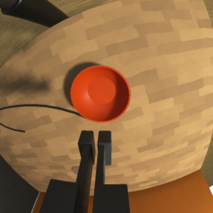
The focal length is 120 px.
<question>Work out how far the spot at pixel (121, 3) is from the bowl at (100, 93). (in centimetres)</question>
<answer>19.0</answer>
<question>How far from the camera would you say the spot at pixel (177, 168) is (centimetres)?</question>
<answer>34.5</answer>
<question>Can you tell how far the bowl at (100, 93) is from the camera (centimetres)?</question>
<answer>23.2</answer>
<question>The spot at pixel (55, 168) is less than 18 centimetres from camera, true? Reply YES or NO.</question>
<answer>NO.</answer>
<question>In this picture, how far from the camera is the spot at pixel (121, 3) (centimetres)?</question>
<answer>15.7</answer>
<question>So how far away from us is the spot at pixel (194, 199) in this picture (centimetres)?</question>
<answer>27.2</answer>
